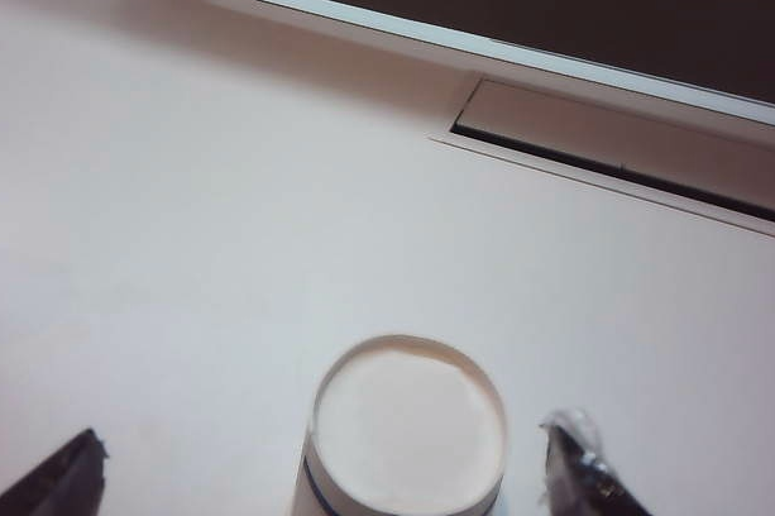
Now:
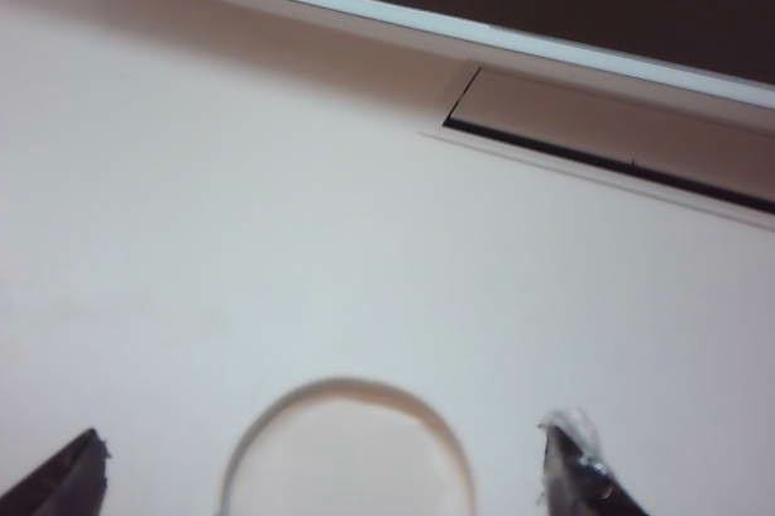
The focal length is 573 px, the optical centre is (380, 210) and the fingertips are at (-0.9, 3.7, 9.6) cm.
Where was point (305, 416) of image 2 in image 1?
[355, 374]
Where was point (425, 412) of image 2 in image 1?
[466, 363]
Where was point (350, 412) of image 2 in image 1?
[398, 365]
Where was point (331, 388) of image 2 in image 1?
[378, 344]
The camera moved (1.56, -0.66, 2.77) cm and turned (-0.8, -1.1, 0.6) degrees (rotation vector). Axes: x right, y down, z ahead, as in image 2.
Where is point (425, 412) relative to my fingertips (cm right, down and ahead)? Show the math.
Same point in image 1: (466, 363)
Lens distortion: small
Without the rotation = (466, 363) rotated by (0.8, 1.1, -0.6) degrees = (479, 354)
Shift in y = 354 - 412 = -58 px
Pixels from centre = 354 - 210 = 144 px
Depth = (focal length * move down - pixels from centre * move ahead) / shift = (573 * (-0.66) - 144 * 2.77) / (-58) = (-378.18 - 398.88) / (-58) = -777.06 / (-58) = 13.4 cm
Right of the camera = (x - centre x) * depth / focal length = (425 - 380) * 13.4 / 573 = 1.1 cm
Down from the camera = (y - centre y) * depth / focal length = (412 - 210) * 13.4 / 573 = 4.7 cm
Offset = (right, down, depth) - fingertips = (1.1, 4.7, 13.4) - (-0.9, 3.7, 9.6) = (2.0, 1.0, 3.8) cm
Between the fingers? no
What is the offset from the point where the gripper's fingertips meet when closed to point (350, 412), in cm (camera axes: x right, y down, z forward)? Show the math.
Same point in image 1: (398, 365)
Lens distortion: small
Without the rotation = (398, 365) rotated by (0.8, 1.1, -0.6) degrees = (411, 356)
Shift in x = 411 - 350 = 61 px
Pixels from centre = 411 - 380 = 31 px
Depth = (focal length * move right - pixels from centre * move ahead) / shift = (573 * 1.56 - 31 * 2.77) / 61 = (893.88 - 85.87) / 61 = 808.01 / 61 = 13.2 cm
Right of the camera = (x - centre x) * depth / focal length = (350 - 380) * 13.2 / 573 = -0.7 cm
Down from the camera = (y - centre y) * depth / focal length = (412 - 210) * 13.2 / 573 = 4.7 cm
Offset = (right, down, depth) - fingertips = (-0.7, 4.7, 13.2) - (-0.9, 3.7, 9.6) = (0.2, 1.0, 3.6) cm
Between the fingers? no
